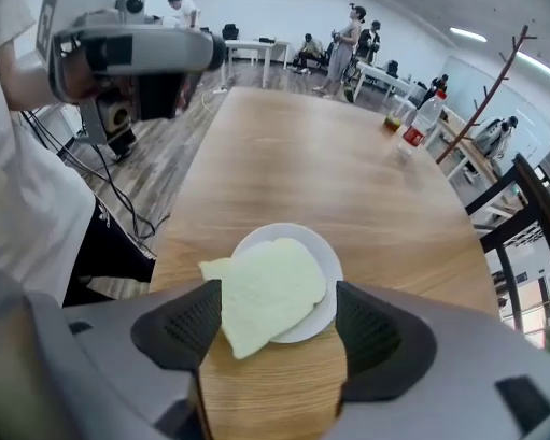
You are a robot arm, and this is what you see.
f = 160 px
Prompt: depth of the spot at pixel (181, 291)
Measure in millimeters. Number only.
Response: 70

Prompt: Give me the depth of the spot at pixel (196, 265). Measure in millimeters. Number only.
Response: 212

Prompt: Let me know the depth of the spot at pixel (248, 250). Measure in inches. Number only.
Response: 8.7

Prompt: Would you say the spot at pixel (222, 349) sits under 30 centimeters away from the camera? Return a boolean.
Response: True

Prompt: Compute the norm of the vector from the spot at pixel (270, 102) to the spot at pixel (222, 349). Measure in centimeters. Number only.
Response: 64.2

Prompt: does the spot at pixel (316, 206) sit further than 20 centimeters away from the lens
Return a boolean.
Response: True

